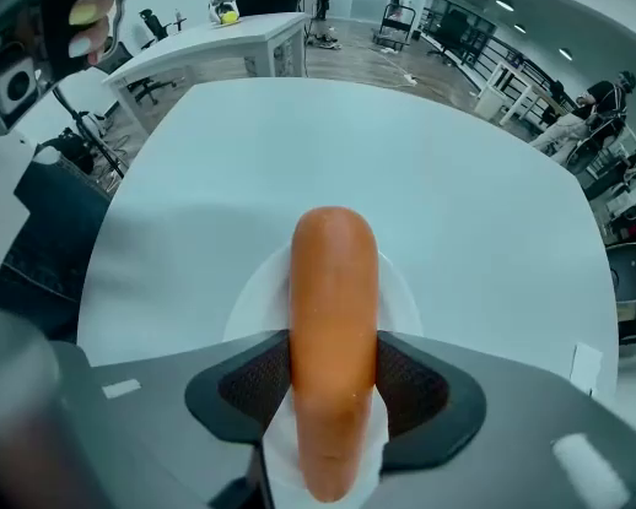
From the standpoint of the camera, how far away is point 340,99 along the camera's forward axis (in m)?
0.20

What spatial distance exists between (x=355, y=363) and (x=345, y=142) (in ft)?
0.64

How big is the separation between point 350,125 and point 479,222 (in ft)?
0.59

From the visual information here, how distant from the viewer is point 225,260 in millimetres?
132

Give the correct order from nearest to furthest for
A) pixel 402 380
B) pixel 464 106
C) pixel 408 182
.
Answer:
pixel 402 380 → pixel 408 182 → pixel 464 106

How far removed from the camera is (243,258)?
13.3 cm

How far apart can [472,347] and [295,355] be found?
0.14 meters

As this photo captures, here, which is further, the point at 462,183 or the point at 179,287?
the point at 462,183

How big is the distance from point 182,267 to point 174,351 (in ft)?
0.20

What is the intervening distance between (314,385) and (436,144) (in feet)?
0.91

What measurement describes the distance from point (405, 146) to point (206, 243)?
0.22 m

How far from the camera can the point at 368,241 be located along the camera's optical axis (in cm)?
10.0

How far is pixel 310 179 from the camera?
15.6cm

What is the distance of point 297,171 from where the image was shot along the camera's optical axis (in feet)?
0.52

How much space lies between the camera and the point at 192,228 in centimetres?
13.8

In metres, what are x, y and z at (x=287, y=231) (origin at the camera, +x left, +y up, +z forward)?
(0.023, 0.018, 0.141)

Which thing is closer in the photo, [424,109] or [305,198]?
[305,198]

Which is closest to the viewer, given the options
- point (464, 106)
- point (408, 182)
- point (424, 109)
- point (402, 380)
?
point (402, 380)

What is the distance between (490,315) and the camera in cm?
12.4

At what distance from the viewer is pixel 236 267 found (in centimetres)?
13.1

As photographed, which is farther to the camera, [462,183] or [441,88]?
[441,88]

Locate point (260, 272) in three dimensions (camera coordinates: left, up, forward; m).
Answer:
(0.040, -0.013, 0.128)

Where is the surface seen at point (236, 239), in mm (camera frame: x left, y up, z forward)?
(63, 11, 137)
